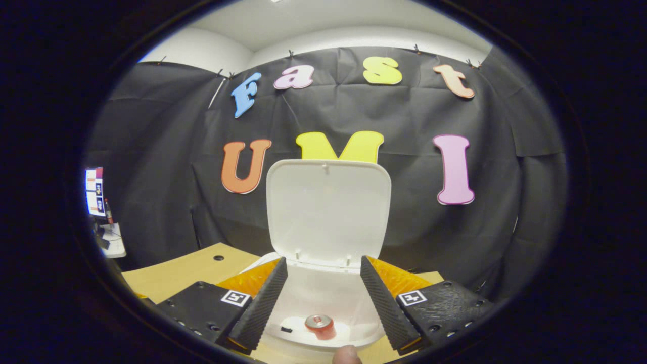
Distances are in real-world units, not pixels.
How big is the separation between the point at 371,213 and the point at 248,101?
3.192ft

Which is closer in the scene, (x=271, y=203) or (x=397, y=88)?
(x=271, y=203)

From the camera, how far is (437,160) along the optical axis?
0.499 metres

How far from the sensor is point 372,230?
0.238 meters

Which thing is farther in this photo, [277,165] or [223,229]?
[223,229]

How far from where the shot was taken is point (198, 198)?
80.5 cm

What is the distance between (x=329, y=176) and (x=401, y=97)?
24.55 inches

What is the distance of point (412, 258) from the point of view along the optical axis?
535mm

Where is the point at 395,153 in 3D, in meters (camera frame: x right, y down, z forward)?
(0.264, -0.143, 0.560)

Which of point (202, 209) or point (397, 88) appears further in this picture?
point (202, 209)

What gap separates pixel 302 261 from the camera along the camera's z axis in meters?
0.270

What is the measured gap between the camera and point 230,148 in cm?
76.5

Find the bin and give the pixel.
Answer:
(323, 298)

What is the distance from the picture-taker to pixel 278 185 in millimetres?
258

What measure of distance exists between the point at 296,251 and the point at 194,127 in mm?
1112

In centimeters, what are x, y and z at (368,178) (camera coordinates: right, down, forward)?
(6.4, -1.3, 23.3)

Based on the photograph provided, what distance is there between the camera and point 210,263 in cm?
54.1

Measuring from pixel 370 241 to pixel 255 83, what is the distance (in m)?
1.126
